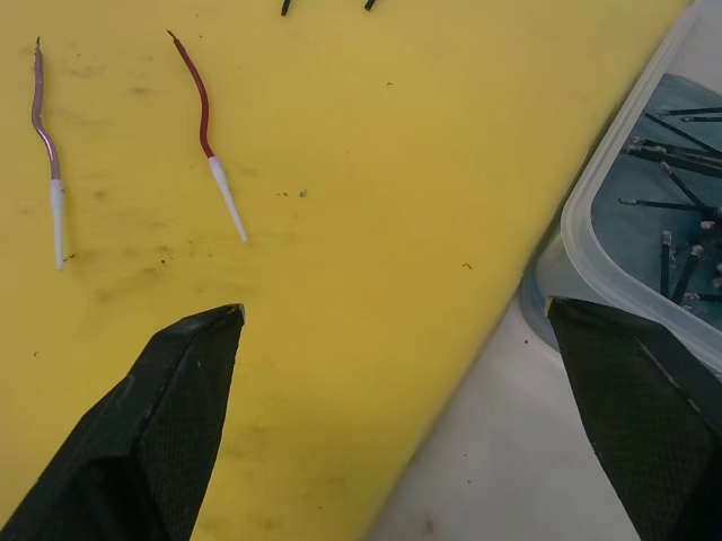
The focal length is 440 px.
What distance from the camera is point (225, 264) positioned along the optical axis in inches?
6.54

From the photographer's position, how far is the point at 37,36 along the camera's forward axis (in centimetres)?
21.3

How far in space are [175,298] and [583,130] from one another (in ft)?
0.675

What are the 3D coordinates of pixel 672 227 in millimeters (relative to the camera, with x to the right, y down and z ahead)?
(146, -17, 202)

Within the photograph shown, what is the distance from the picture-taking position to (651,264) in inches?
7.61

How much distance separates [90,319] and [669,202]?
25.7cm

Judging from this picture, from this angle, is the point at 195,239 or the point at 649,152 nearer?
the point at 195,239

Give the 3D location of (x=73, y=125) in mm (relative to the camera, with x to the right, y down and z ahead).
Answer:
(-126, -61, 190)

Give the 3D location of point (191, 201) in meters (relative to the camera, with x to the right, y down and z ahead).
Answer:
(-0.069, -0.026, 0.177)

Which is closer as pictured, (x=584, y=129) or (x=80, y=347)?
(x=80, y=347)

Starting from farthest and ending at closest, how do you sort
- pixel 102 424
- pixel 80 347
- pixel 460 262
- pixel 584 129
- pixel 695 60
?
pixel 695 60
pixel 584 129
pixel 460 262
pixel 80 347
pixel 102 424

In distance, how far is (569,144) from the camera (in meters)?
0.213

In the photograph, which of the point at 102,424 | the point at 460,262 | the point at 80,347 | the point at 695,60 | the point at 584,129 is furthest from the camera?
the point at 695,60

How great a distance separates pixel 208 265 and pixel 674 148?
24.2cm

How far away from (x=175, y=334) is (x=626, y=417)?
0.080 m

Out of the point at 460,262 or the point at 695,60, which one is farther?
the point at 695,60

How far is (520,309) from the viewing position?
0.178m

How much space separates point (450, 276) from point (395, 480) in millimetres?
78

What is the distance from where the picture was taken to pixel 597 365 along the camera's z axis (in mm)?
83

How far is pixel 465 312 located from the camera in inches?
6.60

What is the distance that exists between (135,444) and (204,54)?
0.211 metres

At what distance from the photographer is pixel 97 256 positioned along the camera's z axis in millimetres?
163

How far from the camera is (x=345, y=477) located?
13.6 cm
